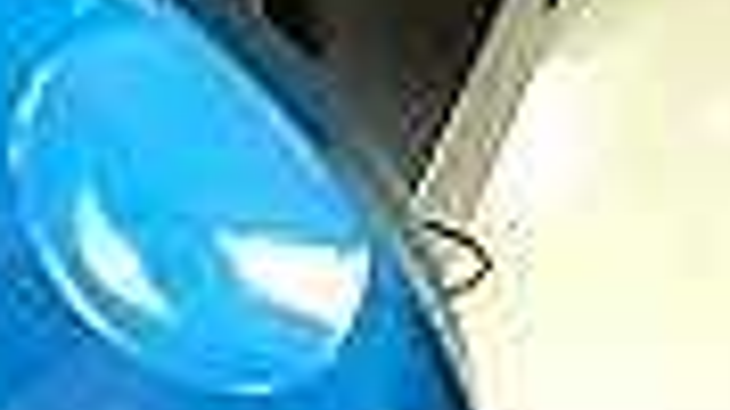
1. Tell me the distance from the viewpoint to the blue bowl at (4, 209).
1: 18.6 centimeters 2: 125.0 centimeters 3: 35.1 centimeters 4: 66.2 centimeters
1
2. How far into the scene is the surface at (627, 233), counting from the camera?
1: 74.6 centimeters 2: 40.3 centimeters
1
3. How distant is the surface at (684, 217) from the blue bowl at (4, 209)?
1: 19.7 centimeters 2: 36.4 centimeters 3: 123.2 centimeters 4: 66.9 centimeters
4
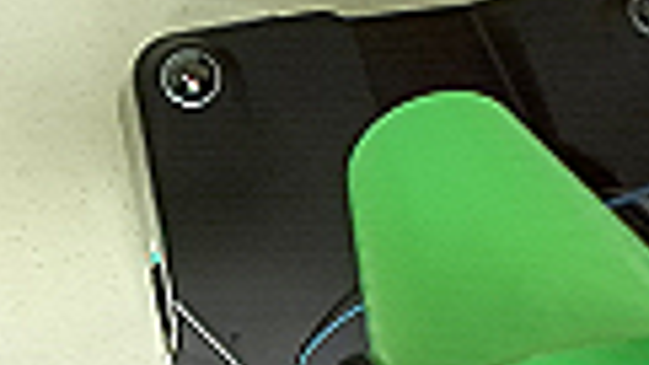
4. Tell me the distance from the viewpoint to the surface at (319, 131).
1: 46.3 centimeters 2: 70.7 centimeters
1
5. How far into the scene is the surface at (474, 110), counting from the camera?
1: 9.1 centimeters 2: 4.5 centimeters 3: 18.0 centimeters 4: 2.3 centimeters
3
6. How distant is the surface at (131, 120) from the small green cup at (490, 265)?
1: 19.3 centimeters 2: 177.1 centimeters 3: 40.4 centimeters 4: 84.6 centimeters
3
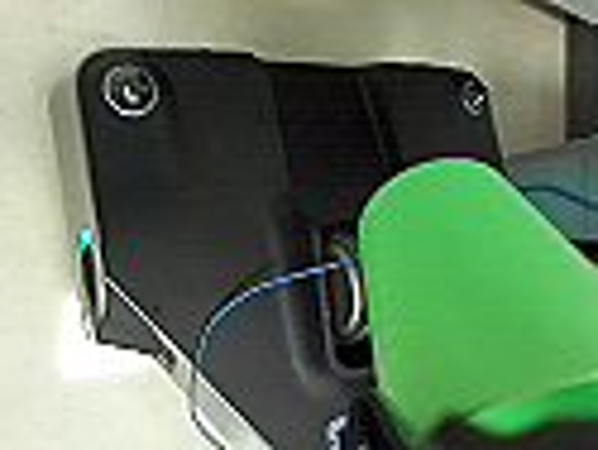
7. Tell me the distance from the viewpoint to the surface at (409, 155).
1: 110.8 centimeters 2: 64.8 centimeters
2
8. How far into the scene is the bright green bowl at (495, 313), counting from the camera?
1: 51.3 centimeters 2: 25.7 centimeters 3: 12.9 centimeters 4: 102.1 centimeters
3
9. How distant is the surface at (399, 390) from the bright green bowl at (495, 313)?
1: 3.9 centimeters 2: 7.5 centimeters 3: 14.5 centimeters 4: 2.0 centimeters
1
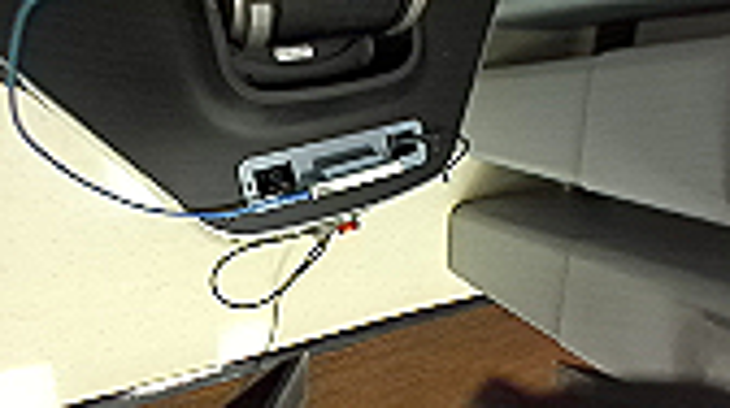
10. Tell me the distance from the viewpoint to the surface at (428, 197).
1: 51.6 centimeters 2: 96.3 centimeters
2
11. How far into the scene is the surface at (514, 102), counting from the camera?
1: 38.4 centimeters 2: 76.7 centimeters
2
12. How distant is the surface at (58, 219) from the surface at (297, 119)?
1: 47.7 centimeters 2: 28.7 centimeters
1
